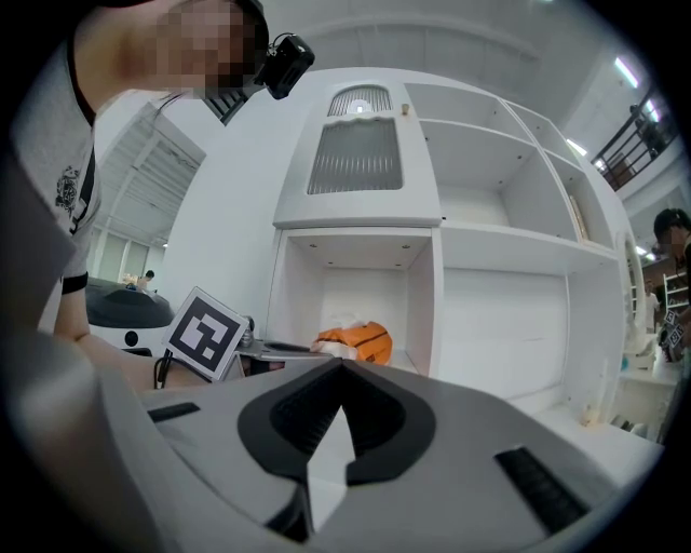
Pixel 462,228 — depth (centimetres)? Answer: around 22.9 cm
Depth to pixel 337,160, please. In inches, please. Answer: around 11.6 in
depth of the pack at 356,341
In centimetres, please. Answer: around 21.6 cm
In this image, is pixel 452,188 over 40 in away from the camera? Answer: no
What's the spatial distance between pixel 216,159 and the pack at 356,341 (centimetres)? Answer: around 149.4 cm
